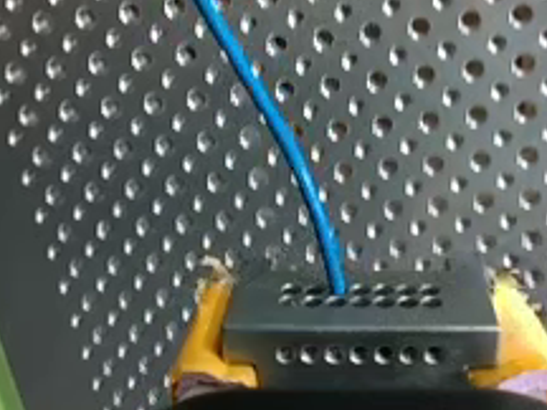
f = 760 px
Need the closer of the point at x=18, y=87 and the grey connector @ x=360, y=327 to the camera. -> The grey connector @ x=360, y=327.
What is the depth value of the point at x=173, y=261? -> 14.9 in.
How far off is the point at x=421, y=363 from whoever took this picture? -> 4.6 in.
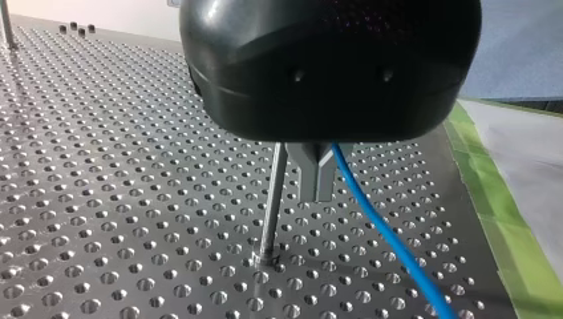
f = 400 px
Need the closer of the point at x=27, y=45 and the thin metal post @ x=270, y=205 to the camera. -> The thin metal post @ x=270, y=205.
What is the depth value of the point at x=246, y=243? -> 10.2 in.
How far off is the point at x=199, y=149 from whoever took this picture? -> 14.2 in.
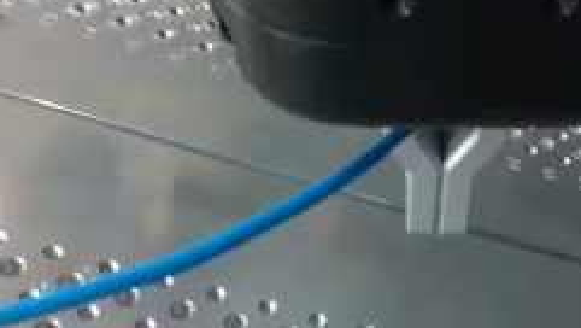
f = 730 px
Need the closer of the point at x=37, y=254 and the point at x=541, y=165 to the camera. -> The point at x=37, y=254.
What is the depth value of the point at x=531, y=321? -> 12.1 in.
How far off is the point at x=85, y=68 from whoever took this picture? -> 13.7 in.
